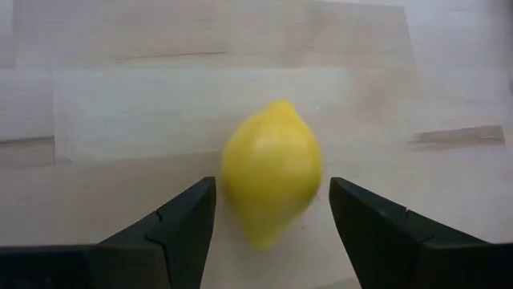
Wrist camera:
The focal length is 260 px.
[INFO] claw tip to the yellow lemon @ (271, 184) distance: 8 millimetres
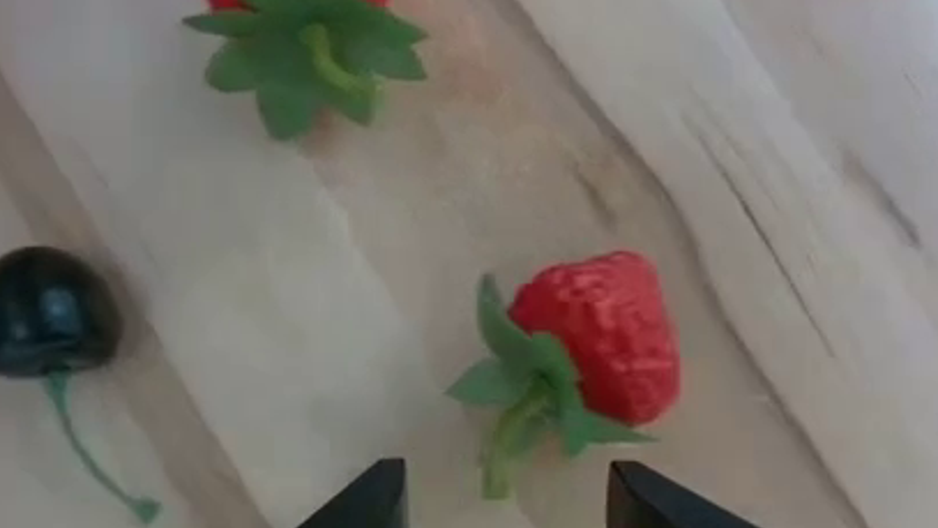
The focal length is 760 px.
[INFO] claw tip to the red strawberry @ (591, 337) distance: 28 millimetres
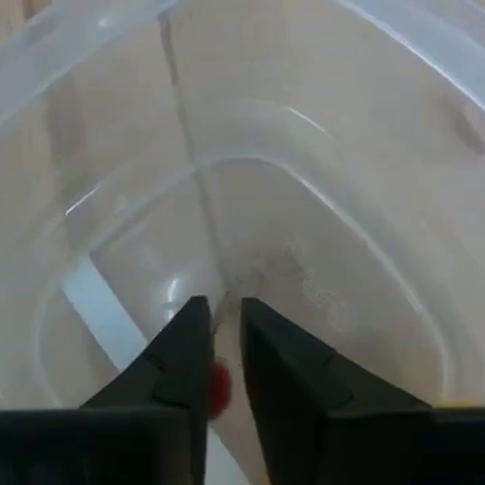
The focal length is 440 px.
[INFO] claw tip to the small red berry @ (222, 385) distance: 32 millimetres
